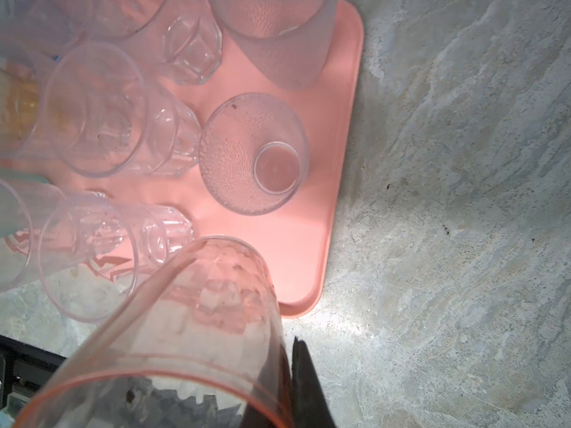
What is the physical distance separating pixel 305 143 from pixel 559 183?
8.42 inches

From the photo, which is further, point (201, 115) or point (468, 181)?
point (201, 115)

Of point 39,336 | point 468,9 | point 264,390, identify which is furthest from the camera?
point 39,336

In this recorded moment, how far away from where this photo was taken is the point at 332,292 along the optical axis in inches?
9.51

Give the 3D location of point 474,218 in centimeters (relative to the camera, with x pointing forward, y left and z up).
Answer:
(22.2, -16.5, -0.4)

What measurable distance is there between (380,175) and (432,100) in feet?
0.245

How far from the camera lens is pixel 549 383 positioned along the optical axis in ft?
0.711

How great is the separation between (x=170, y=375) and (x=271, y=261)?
174 millimetres

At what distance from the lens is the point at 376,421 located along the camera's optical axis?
240mm

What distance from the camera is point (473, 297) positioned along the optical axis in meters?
0.224

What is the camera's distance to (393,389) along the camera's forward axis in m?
0.236

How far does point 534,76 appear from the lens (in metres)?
0.211

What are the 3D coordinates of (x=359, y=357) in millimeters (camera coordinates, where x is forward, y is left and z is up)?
(240, -70, -127)

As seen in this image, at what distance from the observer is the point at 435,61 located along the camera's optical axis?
0.221 metres

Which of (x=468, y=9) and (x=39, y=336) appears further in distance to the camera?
(x=39, y=336)

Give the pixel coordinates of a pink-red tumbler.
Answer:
(189, 337)

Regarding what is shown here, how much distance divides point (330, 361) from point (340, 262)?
9.1 centimetres

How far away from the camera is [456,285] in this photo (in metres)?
0.226
